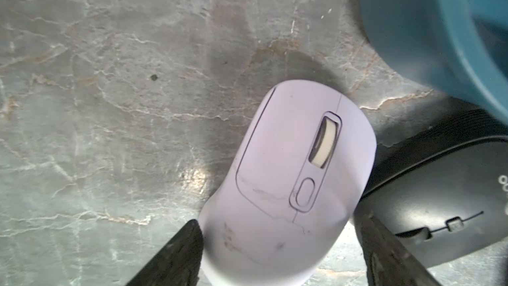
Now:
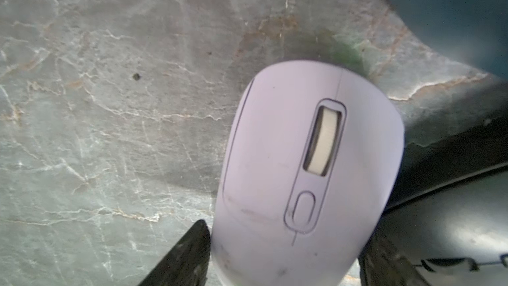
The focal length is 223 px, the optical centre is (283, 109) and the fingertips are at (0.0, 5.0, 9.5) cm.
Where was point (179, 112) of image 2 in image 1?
[190, 112]
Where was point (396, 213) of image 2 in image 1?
[370, 196]
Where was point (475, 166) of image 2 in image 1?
[424, 155]
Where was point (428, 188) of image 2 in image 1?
[393, 174]
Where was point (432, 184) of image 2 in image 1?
[396, 171]
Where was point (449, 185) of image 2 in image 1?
[408, 170]
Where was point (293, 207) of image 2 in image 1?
[297, 189]
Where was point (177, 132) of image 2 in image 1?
[184, 131]
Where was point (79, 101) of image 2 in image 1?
[88, 97]
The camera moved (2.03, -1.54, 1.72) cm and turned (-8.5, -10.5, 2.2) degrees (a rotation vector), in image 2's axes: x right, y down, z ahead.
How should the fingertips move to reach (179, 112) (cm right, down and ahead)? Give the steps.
Same point in image 1: (190, 112)
Lens distortion: small
With the camera's turn undone = (190, 112) rotated by (8.5, 10.5, -2.2) degrees = (234, 82)
Disparity in x = 234 − 179 = 55 px
Pixels from centre = 234 − 283 = -49 px
Depth = (focal length × move right − pixels from centre × move ahead) ÷ disparity = (223 × 2.03 − (-49) × 1.72) ÷ 55 = (452.69 − (-84.28)) ÷ 55 = 536.97 ÷ 55 = 9.8 cm
Right of the camera = (x − centre x) × depth ÷ focal length = (179 − 283) × 9.8 ÷ 223 = -4.6 cm
Down from the camera = (y − centre y) × depth ÷ focal length = (112 − 109) × 9.8 ÷ 223 = 0.1 cm
Offset = (right, down, depth) − fingertips = (-4.6, 0.1, 9.8) − (0.0, 5.0, 9.5) = (-4.6, -4.9, 0.3) cm
Would the fingertips close on that exact spot? no
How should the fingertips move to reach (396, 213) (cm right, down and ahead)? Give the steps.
Same point in image 1: (370, 196)
Lens distortion: small
With the camera's turn undone = (370, 196) rotated by (8.5, 10.5, -2.2) degrees = (419, 162)
Disparity in y = 162 − 213 = -51 px
Pixels from centre = 162 − 109 = 53 px
Depth = (focal length × move down − pixels from centre × move ahead) ÷ disparity = (223 × (-1.54) − 53 × 1.72) ÷ (-51) = (-343.42 − 91.16) ÷ (-51) = -434.58 ÷ (-51) = 8.5 cm
Right of the camera ≈ 4.3 cm
Down from the camera ≈ 3.7 cm
Offset = (right, down, depth) − fingertips = (4.3, 3.7, 8.5) − (0.0, 5.0, 9.5) = (4.3, -1.3, -1.0) cm
Would the fingertips close on that exact spot? maybe
